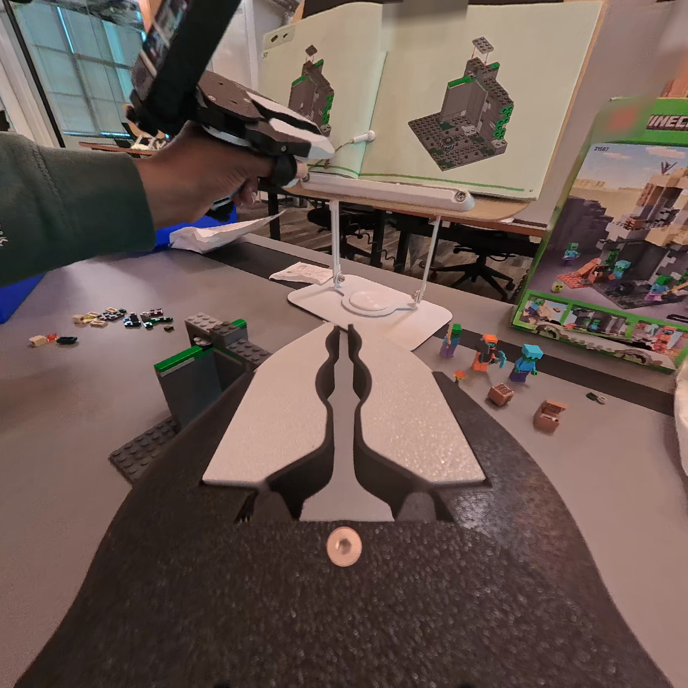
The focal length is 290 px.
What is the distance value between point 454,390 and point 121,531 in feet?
0.283

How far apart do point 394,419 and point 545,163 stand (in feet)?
1.123

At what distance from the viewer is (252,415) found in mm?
80

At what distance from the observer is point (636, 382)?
1.117 ft

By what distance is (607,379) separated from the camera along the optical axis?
1.124 ft

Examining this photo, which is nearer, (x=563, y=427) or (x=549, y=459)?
(x=549, y=459)

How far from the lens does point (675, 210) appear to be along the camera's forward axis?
1.011ft

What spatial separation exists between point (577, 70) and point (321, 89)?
0.264 metres

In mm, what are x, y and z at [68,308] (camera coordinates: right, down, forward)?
(-377, -49, 396)

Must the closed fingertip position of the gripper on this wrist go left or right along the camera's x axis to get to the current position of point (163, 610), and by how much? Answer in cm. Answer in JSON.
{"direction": "left", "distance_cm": 2.7}

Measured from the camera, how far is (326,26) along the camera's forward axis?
0.337m

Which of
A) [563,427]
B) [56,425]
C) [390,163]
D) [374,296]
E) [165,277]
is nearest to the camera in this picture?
[56,425]

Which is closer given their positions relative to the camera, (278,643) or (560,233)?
(278,643)

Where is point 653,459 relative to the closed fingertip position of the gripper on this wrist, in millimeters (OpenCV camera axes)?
(267, 109, 105)

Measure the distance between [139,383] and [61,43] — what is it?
314.53 inches

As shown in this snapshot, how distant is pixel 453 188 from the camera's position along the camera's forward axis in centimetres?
30.7

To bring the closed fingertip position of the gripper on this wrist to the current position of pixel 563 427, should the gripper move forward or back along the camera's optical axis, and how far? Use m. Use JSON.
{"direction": "forward", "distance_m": 0.129}

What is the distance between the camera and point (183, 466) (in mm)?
67

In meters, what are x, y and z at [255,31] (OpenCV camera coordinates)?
(-1.220, -4.312, 3.986)

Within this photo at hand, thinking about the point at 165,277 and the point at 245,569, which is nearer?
the point at 245,569

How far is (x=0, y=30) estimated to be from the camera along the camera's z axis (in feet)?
13.888

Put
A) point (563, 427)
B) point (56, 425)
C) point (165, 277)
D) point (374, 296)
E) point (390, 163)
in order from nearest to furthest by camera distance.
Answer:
1. point (56, 425)
2. point (563, 427)
3. point (390, 163)
4. point (374, 296)
5. point (165, 277)

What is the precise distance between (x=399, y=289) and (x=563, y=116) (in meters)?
0.296

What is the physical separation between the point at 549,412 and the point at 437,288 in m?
0.318

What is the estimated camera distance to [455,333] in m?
0.335

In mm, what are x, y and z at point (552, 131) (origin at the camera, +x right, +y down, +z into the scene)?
(204, -208, 282)

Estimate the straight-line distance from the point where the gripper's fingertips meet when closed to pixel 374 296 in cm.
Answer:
33.3
